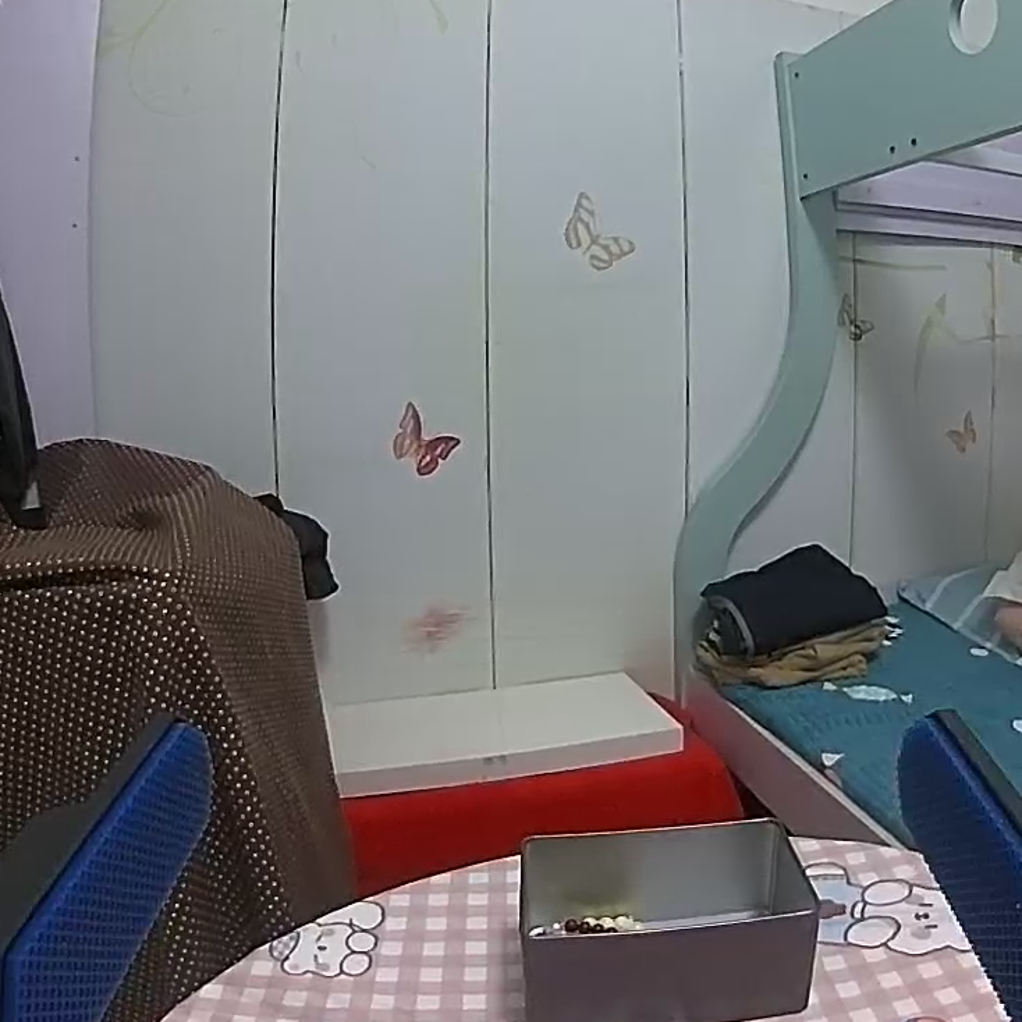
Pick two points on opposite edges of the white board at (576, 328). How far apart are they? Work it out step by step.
Actual size: about 39.6 cm
Endpoints: (489, 328), (685, 328)
Apparent size = 685 - 489 = 196 px
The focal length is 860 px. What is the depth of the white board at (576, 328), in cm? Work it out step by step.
Distance = focal length * actual size / apparent size = 860 * 39.6 / 196 = 173.8 cm
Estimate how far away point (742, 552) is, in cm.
179.3
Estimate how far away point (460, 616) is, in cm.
167.7
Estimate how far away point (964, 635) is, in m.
1.679
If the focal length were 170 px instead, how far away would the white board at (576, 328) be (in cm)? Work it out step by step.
Distance = focal length * actual size / apparent size = 170 * 39.6 / 196 = 34.3 cm
